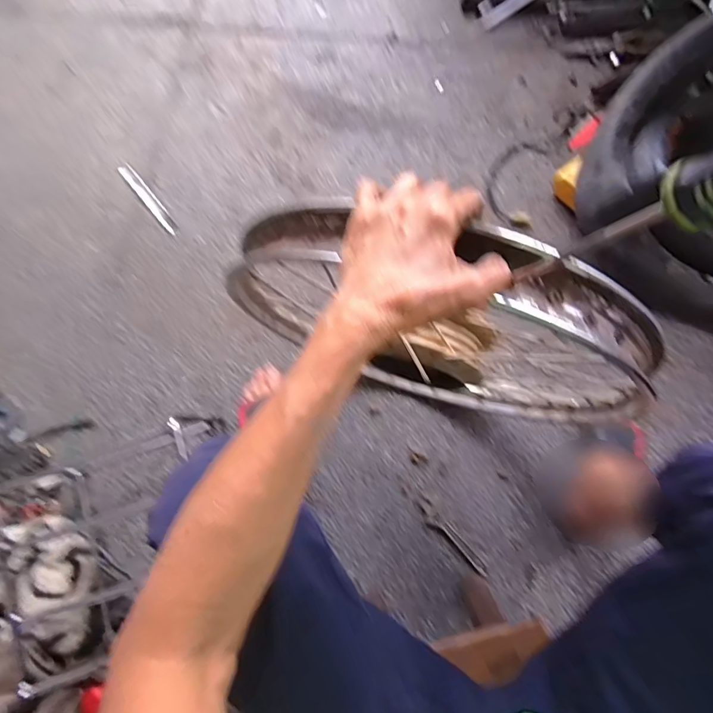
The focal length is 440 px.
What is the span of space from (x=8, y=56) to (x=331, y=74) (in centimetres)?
68.3

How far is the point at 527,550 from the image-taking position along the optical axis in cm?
70.5

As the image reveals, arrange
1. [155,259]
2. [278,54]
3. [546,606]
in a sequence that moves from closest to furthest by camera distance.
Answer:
[546,606], [155,259], [278,54]

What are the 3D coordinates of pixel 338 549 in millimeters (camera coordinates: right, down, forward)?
(-30, 313, 715)

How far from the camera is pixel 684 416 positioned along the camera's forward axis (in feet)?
2.424

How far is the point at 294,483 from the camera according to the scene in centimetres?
25.2

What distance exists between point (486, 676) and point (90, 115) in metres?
1.153

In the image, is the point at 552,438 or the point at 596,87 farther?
the point at 596,87

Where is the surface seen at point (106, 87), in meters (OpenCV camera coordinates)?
(-0.513, -0.552, 0.903)

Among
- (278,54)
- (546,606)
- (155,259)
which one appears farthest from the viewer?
(278,54)

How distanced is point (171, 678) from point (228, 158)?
85.9cm

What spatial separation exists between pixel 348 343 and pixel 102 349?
2.261ft

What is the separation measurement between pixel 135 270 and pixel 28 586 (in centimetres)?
51.3

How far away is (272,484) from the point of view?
240mm

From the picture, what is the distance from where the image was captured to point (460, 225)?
0.271 meters

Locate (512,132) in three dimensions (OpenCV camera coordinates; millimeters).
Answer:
(301, -433, 849)

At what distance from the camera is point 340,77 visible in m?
0.892

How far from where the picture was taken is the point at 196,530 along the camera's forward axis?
227mm

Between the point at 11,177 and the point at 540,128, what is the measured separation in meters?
1.027

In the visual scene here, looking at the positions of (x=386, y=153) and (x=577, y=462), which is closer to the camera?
(x=577, y=462)

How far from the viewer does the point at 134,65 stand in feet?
3.020

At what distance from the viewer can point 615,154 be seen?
2.376 ft

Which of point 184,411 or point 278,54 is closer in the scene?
point 184,411
